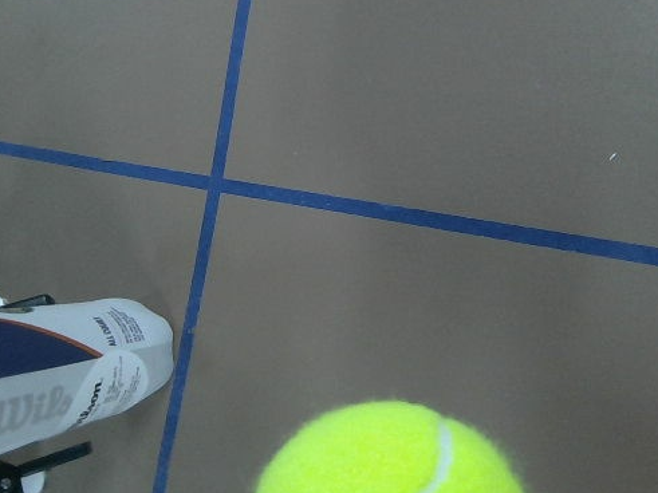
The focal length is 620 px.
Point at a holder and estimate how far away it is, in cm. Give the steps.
Location: (26, 379)
Edge pixels: (23, 308), (43, 439)
Size in pixels = sqrt((43 - 23)^2 + (439 - 308)^2) = 133 px
Real size: about 6.9 cm
Distance = focal length * real size / size in pixels = 620 * 6.9 / 133 = 32.2 cm
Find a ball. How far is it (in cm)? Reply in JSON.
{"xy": [394, 473], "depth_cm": 13.9}
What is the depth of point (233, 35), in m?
0.436
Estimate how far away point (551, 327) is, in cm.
35.8
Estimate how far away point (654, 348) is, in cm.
34.1
